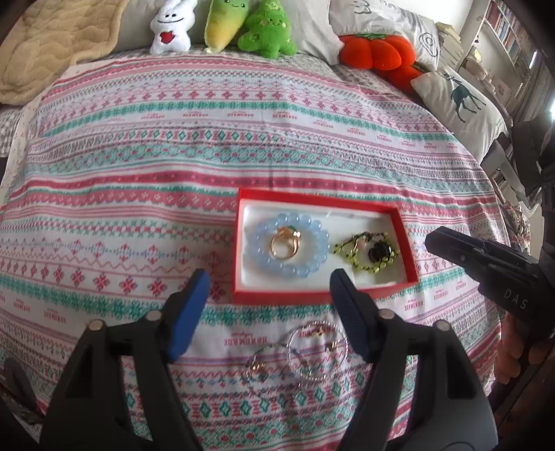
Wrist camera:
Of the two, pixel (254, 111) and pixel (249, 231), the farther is pixel (254, 111).
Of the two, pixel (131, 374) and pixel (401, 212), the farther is pixel (401, 212).
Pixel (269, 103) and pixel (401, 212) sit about 26.8 centimeters from each other.
